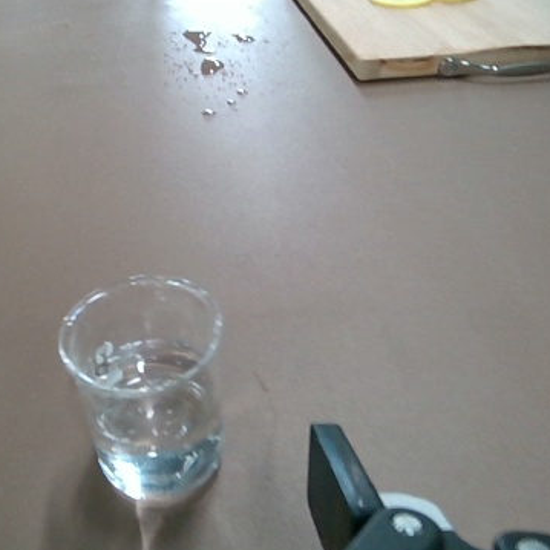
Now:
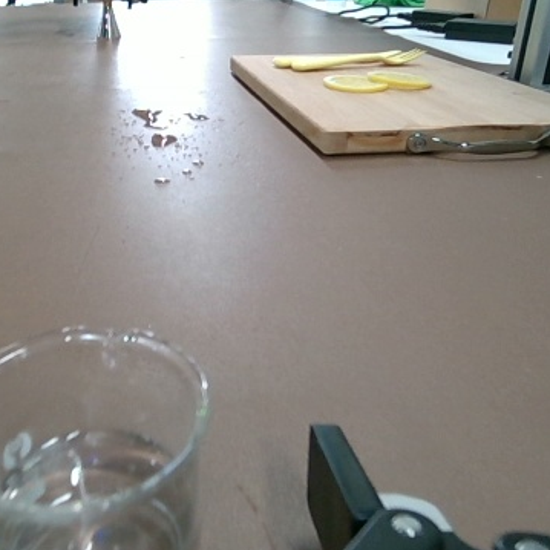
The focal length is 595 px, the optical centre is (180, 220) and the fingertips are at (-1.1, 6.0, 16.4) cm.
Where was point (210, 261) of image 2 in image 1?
[246, 193]
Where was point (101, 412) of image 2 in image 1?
[156, 328]
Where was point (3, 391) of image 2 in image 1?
[94, 317]
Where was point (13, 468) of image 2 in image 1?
[102, 362]
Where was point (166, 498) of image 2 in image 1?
[199, 380]
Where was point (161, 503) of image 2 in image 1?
[196, 383]
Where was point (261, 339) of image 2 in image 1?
[282, 263]
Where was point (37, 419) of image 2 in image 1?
[115, 333]
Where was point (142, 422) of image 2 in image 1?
[183, 335]
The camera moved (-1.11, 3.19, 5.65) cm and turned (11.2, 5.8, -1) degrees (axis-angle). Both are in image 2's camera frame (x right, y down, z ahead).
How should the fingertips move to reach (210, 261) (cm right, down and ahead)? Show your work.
Match in image 1: (246, 193)
Lens distortion: small
Without the rotation = (246, 193) rotated by (-11.2, -5.8, 1) degrees = (185, 311)
Parallax in y = 311 − 261 = 50 px
Pixels from centre = 311 − 220 = 91 px
Depth = (focal length × move down − pixels from centre × move ahead) ÷ parallax = (595 × 3.19 − 91 × 5.65) ÷ 50 = (1898.05 − 514.15) ÷ 50 = 1383.9 ÷ 50 = 27.7 cm
Right of the camera = (x − centre x) × depth ÷ focal length = (210 − 180) × 27.7 ÷ 595 = 1.4 cm
Down from the camera = (y − centre y) × depth ÷ focal length = (261 − 220) × 27.7 ÷ 595 = 1.9 cm
From the fingertips = (right, down, depth) − fingertips = (1.4, 1.9, 27.7) − (-1.1, 6.0, 16.4) = (2.5, -4.1, 11.3) cm
Between the fingers? no
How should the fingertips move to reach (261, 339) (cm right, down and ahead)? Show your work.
Match in image 1: (282, 263)
Lens distortion: small
Without the rotation = (282, 263) rotated by (-11.2, -5.8, 1) degrees = (221, 383)
Parallax in y = 383 − 339 = 44 px
Pixels from centre = 383 − 220 = 163 px
Depth = (focal length × move down − pixels from centre × move ahead) ÷ parallax = (595 × 3.19 − 163 × 5.65) ÷ 44 = (1898.05 − 920.95) ÷ 44 = 977.1 ÷ 44 = 22.2 cm
Right of the camera = (x − centre x) × depth ÷ focal length = (261 − 180) × 22.2 ÷ 595 = 3.0 cm
Down from the camera = (y − centre y) × depth ÷ focal length = (339 − 220) × 22.2 ÷ 595 = 4.4 cm
From the fingertips = (right, down, depth) − fingertips = (3.0, 4.4, 22.2) − (-1.1, 6.0, 16.4) = (4.1, -1.6, 5.8) cm
Between the fingers? no
